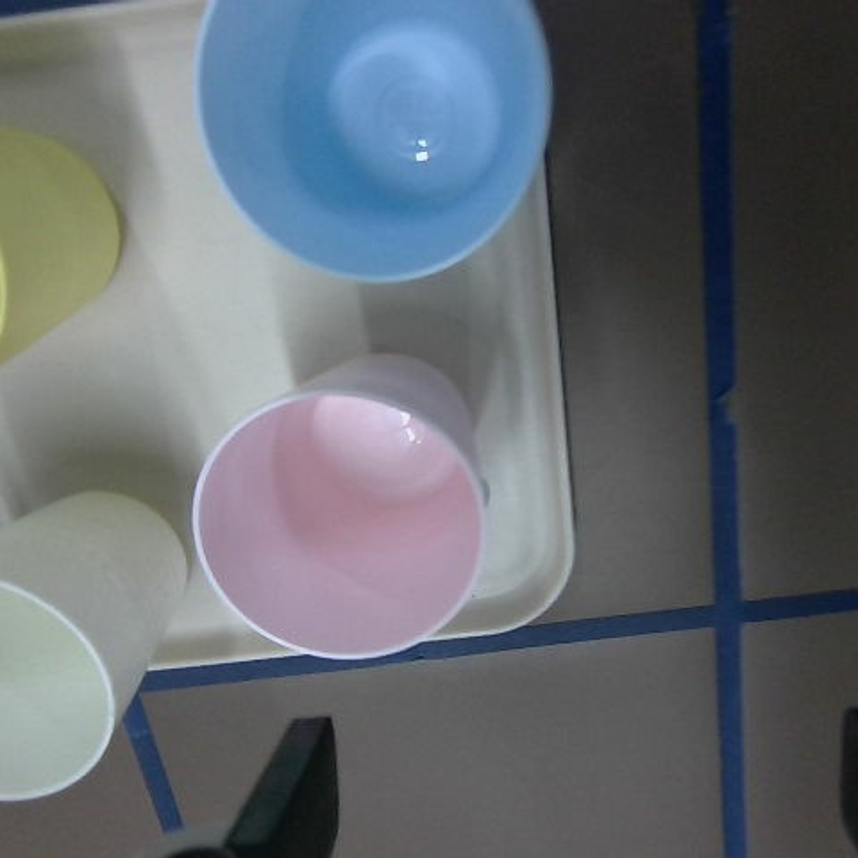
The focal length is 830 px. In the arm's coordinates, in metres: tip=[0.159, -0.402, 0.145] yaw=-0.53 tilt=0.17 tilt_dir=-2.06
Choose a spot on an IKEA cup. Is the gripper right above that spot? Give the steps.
IKEA cup: pixel (338, 519)
Where the gripper would land: (553, 478)
Offset right in the picture ≈ -0.074 m
Offset up in the picture ≈ -0.006 m
Picture right, in the arm's axes = (cos(yaw), sin(yaw)) = (cos(-0.53), sin(-0.53)) = (0.863, -0.506)
Picture up, in the arm's axes = (-sin(yaw), cos(yaw)) = (0.506, 0.863)
Move = offset right × picture right + offset up × picture up = -0.074 × (0.863, -0.506) + (-0.006) × (0.506, 0.863) = (-0.067, 0.032) m
Target = tip + move = (0.159, -0.402) + (-0.067, 0.032) = (0.092, -0.370) m
Length of the move = √((-0.067)² + 0.032²) = 0.074 m
Lined up (within 0.02 m)? 0.074 ≥ 0.02, so no
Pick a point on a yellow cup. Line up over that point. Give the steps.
Yellow cup: pixel (16, 251)
Where the gripper would land: (553, 478)
Offset right in the picture ≈ -0.132 m
Offset up in the picture ≈ 0.088 m
Picture right, in the arm's axes = (cos(yaw), sin(yaw)) = (cos(-0.53), sin(-0.53)) = (0.863, -0.506)
Picture up, in the arm's axes = (-sin(yaw), cos(yaw)) = (0.506, 0.863)
Move = offset right × picture right + offset up × picture up = -0.132 × (0.863, -0.506) + 0.088 × (0.506, 0.863) = (-0.069, 0.143) m
Target = tip + move = (0.159, -0.402) + (-0.069, 0.143) = (0.090, -0.259) m
Length of the move = √((-0.069)² + 0.143²) = 0.159 m
Lined up before moving (within 0.02 m)? 0.159 ≥ 0.02, so no
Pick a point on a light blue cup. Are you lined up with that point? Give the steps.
Light blue cup: pixel (372, 126)
Where the gripper would land: (553, 478)
Offset right in the picture ≈ -0.055 m
Offset up in the picture ≈ 0.119 m
Picture right, in the arm's axes = (cos(yaw), sin(yaw)) = (cos(-0.53), sin(-0.53)) = (0.863, -0.506)
Picture up, in the arm's axes = (-sin(yaw), cos(yaw)) = (0.506, 0.863)
Move = offset right × picture right + offset up × picture up = -0.055 × (0.863, -0.506) + 0.119 × (0.506, 0.863) = (0.013, 0.131) m
Target = tip + move = (0.159, -0.402) + (0.013, 0.131) = (0.172, -0.271) m
Length of the move = √(0.013² + 0.131²) = 0.132 m
Lined up (within 0.02 m)? 0.132 ≥ 0.02, so no
